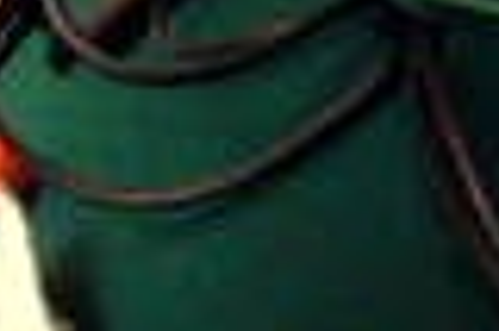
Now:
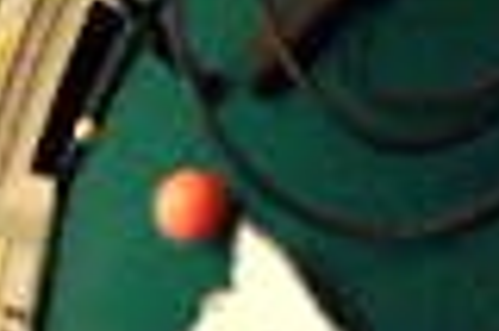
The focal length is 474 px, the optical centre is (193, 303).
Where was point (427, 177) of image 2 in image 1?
[211, 136]
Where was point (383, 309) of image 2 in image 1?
[132, 287]
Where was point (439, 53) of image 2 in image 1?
[264, 5]
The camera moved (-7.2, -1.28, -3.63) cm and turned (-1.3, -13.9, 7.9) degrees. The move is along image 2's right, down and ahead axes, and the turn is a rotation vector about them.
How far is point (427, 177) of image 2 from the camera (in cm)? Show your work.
Match in image 1: (211, 136)
Lens distortion: too large to triangulate
Estimated depth: about 20.9 cm
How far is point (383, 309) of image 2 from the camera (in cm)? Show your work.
Match in image 1: (132, 287)
Lens distortion: too large to triangulate
Estimated depth: about 21.9 cm
